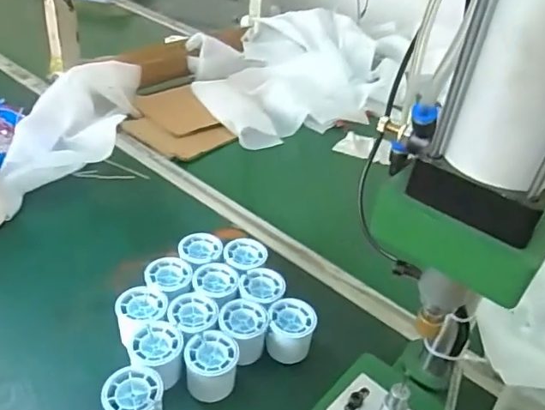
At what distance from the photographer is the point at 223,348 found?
53.2 cm

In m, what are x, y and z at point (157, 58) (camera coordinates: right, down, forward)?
(-0.258, -0.327, 1.120)

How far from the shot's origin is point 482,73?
0.830 feet

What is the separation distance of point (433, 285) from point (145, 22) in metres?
1.642

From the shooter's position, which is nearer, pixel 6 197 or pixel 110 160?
pixel 6 197

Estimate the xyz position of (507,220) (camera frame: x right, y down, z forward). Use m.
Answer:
(0.125, 0.008, 0.264)

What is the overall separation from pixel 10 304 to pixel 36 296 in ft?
0.098

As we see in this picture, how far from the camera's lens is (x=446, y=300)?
349 millimetres

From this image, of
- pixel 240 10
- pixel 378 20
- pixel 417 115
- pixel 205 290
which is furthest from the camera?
pixel 240 10

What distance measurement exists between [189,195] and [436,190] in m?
0.573

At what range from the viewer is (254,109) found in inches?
41.62

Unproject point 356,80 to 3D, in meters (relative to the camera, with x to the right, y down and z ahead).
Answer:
(0.207, -0.306, 1.225)

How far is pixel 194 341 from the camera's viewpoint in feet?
1.735

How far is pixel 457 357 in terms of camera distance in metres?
0.503

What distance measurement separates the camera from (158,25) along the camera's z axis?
172.0cm

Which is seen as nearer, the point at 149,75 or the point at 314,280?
the point at 314,280

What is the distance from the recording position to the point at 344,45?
4.384ft

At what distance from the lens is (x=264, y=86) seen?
1.091 m

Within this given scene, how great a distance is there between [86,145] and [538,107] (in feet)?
2.460

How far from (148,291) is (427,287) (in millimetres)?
341

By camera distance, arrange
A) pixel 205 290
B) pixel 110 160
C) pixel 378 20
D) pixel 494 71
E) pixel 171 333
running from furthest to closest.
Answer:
pixel 378 20 → pixel 110 160 → pixel 205 290 → pixel 171 333 → pixel 494 71

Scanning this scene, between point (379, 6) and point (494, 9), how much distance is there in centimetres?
134.5
